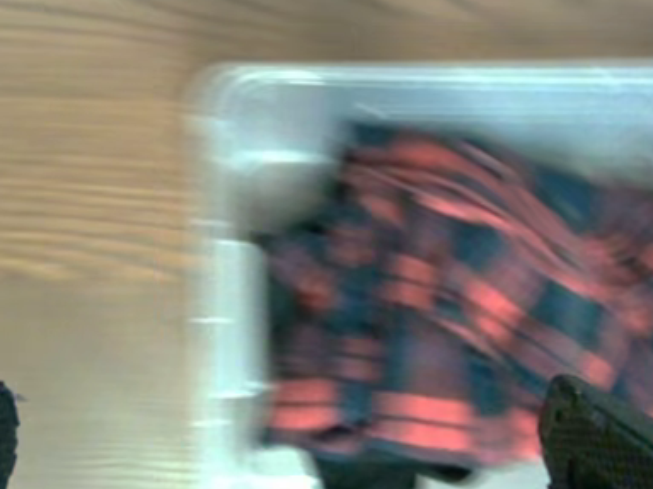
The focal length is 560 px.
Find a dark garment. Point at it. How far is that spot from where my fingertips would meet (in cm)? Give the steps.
Where the fingertips would meet: at (260, 406), depth: about 9.5 cm
Dark garment: at (485, 275), depth: about 32.2 cm
Ahead = object depth - fingertip depth = 32.2 - 9.5 = 22.7 cm
Right of the fingertips: about 12.9 cm
Down from the fingertips: about 0.4 cm
Straight-line distance = sqrt(ahead^2 + right^2 + down^2) = sqrt(22.7^2 + 12.9^2 + 0.4^2) = 26.1 cm
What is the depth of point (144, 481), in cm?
39.8
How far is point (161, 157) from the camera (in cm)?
43.9
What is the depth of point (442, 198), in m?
0.330
